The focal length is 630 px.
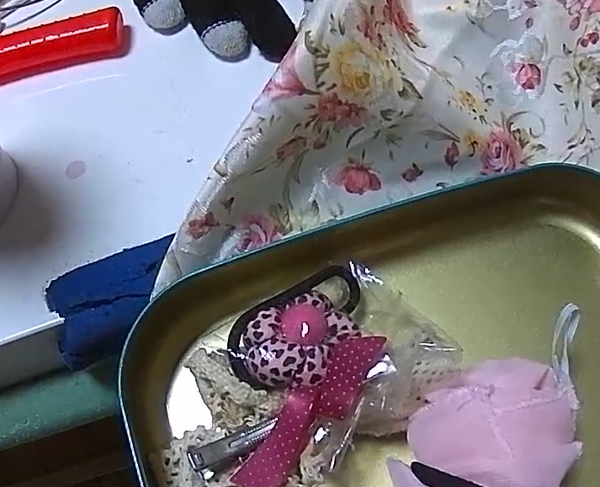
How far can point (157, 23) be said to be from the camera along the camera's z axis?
314mm

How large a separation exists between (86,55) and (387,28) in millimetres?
162

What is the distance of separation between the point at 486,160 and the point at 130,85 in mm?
176

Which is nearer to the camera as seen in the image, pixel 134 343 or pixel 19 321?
pixel 134 343

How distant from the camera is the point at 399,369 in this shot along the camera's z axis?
19.0cm

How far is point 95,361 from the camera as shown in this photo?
0.258 m

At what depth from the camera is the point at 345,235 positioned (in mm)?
220

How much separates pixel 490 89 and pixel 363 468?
0.170 metres

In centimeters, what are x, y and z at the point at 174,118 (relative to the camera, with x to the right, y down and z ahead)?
(-5.9, -6.0, 29.0)

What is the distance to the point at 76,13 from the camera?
33.1 cm

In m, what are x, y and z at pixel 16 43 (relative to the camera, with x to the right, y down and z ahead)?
(-0.152, -0.112, 0.302)

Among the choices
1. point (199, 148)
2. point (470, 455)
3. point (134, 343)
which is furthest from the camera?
point (199, 148)

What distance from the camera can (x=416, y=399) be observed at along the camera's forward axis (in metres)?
0.184

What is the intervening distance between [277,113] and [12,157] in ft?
0.509

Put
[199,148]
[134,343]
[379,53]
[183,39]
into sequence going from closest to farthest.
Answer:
1. [134,343]
2. [379,53]
3. [199,148]
4. [183,39]

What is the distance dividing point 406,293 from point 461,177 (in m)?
0.055

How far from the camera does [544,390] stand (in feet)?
0.593

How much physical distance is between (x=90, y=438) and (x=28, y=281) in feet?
0.912

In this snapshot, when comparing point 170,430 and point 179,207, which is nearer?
point 170,430

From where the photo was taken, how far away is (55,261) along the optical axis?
261 millimetres

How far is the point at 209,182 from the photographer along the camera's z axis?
0.730 feet

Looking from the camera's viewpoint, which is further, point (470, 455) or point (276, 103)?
point (276, 103)

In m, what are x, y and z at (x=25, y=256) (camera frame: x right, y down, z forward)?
(-0.123, 0.002, 0.263)
